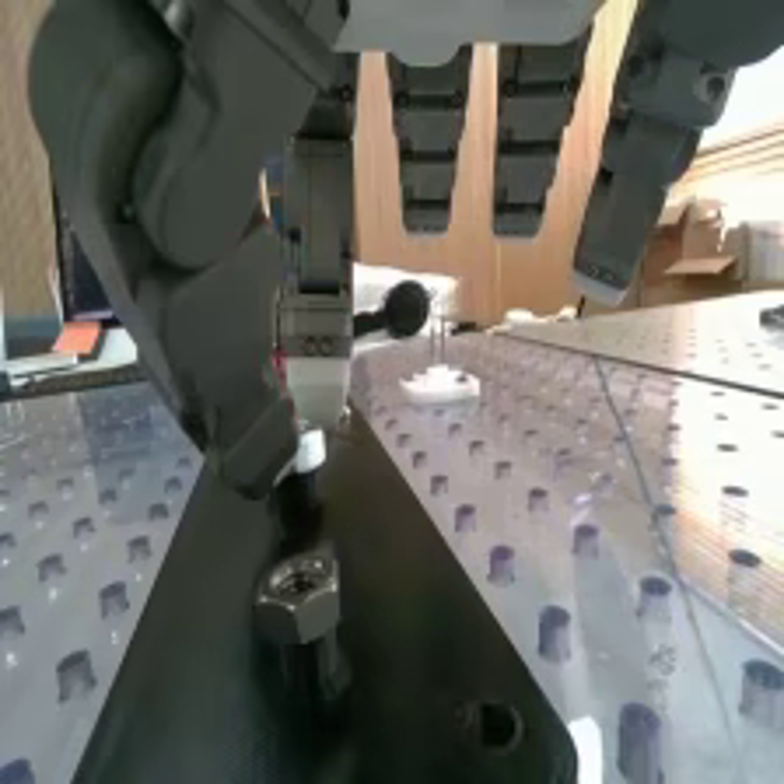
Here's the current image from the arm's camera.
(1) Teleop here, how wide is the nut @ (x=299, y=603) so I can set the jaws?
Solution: 1.3 cm
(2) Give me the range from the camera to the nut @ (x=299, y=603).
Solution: 7.3 cm
